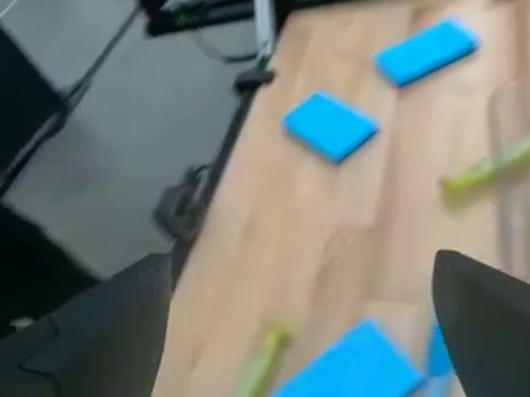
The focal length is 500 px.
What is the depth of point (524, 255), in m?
0.409
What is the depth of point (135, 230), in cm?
186.7
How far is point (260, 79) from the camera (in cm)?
70.0
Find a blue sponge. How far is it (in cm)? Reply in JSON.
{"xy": [442, 44], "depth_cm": 59.9}
